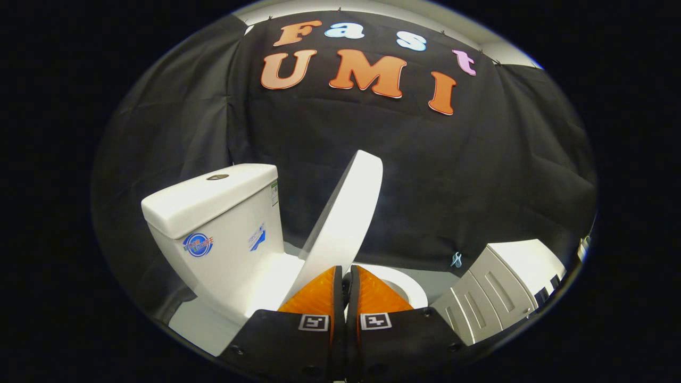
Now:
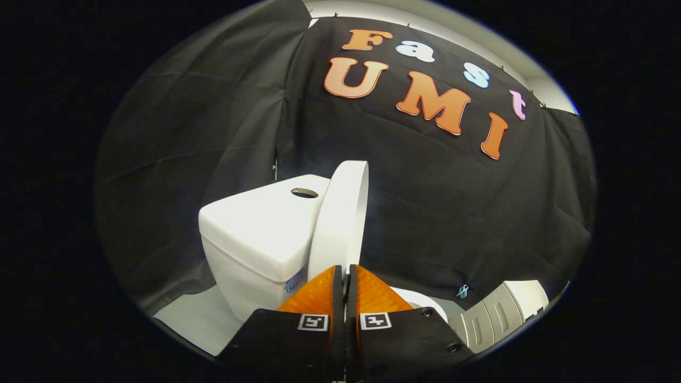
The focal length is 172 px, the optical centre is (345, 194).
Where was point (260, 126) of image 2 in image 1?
[211, 134]
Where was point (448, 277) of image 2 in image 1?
[435, 247]
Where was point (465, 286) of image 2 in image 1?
[457, 254]
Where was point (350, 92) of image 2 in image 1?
[285, 83]
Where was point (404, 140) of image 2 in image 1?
[344, 114]
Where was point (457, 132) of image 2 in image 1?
[398, 95]
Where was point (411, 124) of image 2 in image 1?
[348, 98]
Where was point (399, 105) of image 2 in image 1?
[332, 83]
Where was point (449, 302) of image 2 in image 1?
[444, 274]
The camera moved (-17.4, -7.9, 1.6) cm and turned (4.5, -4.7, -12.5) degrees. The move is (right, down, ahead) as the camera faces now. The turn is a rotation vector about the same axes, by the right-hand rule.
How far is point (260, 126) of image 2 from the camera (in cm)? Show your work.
Same point in image 1: (211, 134)
Lens distortion: too large to triangulate
Estimated depth ≈ 88.3 cm
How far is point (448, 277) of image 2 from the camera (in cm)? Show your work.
Same point in image 1: (435, 247)
Lens distortion: too large to triangulate
Estimated depth ≈ 110.1 cm
